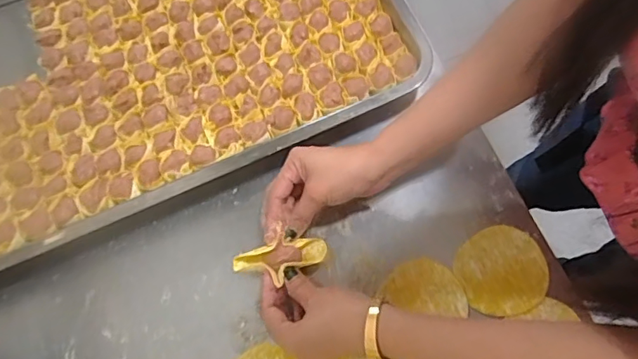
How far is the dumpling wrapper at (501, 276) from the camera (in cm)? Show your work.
Opposite edges: (453, 271), (549, 271)
True size ≈ 9.1 cm
Size in the image = 549 − 453 = 96 px
Focal length ≈ 510 px
Depth = focal length × true size / size in the image = 510 × 9.1 / 96 = 48.3 cm
